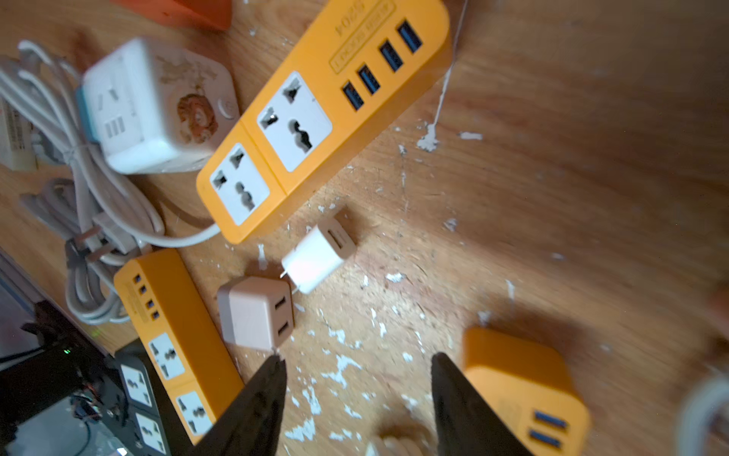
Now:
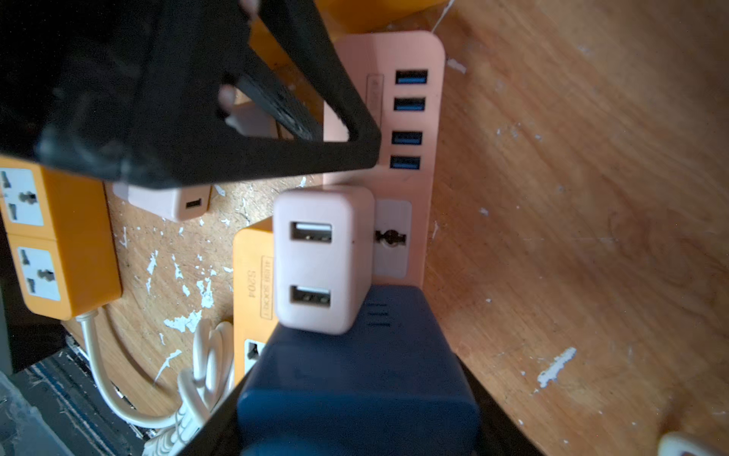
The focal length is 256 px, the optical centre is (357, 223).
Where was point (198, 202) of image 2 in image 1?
[286, 324]
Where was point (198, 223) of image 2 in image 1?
[290, 340]
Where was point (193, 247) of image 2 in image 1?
[291, 361]
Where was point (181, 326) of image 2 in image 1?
[299, 435]
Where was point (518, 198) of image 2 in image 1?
[592, 231]
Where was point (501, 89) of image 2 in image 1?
[526, 137]
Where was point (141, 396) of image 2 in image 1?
out of view
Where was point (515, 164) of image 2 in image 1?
[573, 199]
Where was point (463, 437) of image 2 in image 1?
on the gripper
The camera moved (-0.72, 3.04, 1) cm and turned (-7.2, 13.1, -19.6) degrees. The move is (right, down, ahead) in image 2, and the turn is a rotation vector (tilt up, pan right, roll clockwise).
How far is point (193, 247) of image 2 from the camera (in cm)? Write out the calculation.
Same point in image 1: (291, 361)
Lens distortion: small, but non-square pixels can throw off triangulation
Depth by eye ≈ 18.0 cm
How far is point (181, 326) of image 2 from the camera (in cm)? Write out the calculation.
Same point in image 1: (299, 435)
Lens distortion: small, but non-square pixels can throw off triangulation
Depth by eye ≈ 19.8 cm
